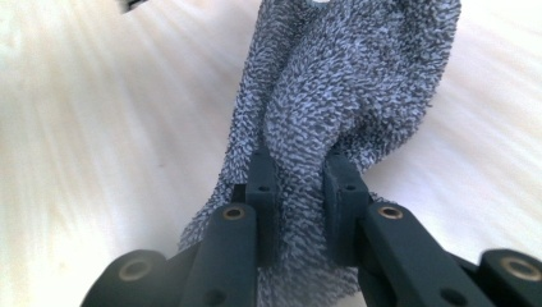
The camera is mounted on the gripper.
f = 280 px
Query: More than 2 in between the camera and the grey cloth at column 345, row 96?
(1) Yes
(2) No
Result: 1
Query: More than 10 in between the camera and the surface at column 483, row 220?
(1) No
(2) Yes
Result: 1
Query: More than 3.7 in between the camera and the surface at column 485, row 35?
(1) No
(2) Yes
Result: 2
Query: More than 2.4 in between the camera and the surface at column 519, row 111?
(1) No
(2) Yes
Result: 2
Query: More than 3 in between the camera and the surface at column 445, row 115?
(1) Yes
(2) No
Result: 1
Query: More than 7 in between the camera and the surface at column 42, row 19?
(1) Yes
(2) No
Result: 1
